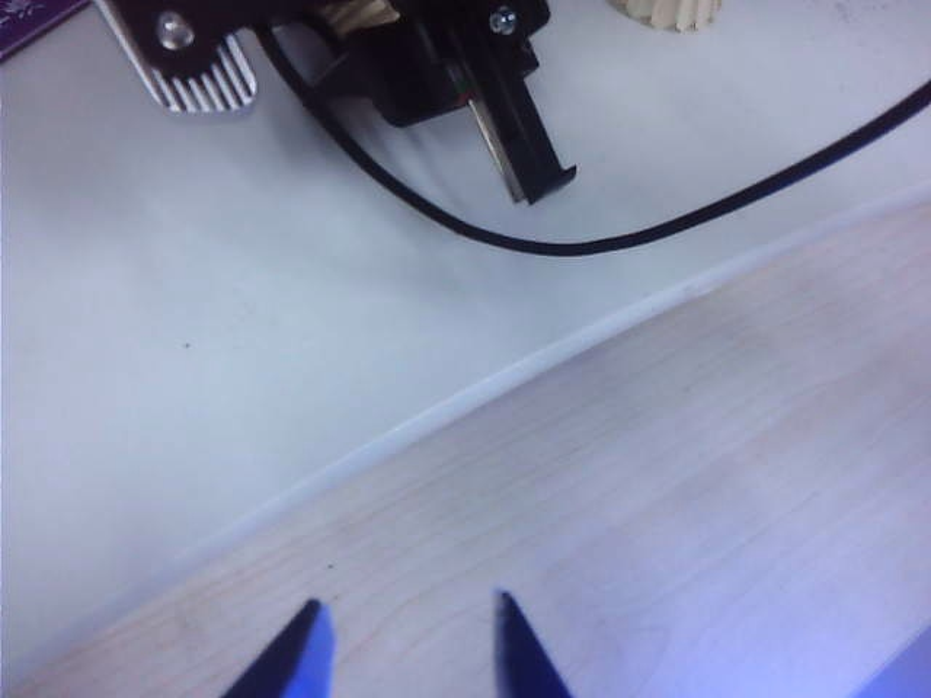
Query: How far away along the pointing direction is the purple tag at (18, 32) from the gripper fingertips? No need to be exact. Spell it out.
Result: twenty-one centimetres
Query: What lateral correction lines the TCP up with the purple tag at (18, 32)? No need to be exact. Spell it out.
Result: left by seventeen centimetres
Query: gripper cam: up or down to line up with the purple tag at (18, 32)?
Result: up
